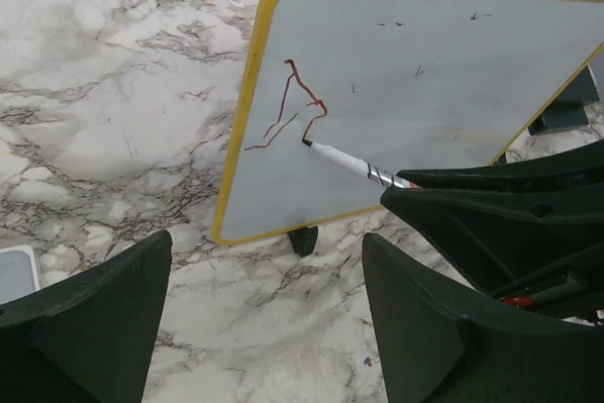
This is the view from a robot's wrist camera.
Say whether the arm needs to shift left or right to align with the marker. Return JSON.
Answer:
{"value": "right"}
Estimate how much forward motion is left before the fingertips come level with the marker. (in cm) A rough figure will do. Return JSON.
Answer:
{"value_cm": 8}
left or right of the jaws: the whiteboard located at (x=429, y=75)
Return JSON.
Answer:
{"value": "right"}
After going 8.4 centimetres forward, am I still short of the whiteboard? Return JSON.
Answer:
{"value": true}
